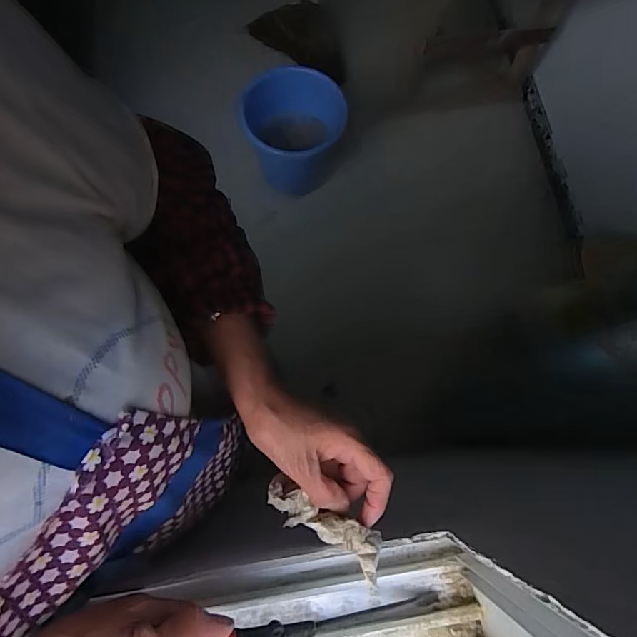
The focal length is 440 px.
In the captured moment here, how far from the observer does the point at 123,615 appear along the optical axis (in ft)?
0.777

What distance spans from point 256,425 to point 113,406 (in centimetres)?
12.2

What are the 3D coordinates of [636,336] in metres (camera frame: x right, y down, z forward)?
(0.387, 0.022, 0.531)

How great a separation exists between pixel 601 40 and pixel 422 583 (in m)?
1.542

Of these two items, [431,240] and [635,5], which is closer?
[635,5]

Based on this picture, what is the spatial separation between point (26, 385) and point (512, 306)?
1.344 metres

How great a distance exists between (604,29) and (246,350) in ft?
4.875

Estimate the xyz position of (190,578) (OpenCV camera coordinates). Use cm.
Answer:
(-9.1, 18.4, 31.0)

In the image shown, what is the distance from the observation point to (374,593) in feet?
1.059

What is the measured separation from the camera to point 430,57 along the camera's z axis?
143.2 centimetres

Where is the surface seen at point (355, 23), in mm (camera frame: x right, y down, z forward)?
(123, -968, 1435)

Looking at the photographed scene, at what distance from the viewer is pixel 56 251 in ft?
0.643

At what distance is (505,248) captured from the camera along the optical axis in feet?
5.018

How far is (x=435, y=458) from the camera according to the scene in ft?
3.862

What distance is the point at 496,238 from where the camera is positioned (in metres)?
1.565

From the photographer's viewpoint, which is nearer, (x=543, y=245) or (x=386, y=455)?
(x=386, y=455)

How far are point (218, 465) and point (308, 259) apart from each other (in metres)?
1.312

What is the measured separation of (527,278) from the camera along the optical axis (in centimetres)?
140.9

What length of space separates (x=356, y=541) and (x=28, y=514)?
0.204 m

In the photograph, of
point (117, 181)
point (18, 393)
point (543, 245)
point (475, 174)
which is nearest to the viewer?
point (18, 393)

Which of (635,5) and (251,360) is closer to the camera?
(251,360)

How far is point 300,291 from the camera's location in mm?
1622

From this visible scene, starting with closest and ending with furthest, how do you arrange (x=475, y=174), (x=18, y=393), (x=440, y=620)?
(x=18, y=393) < (x=440, y=620) < (x=475, y=174)
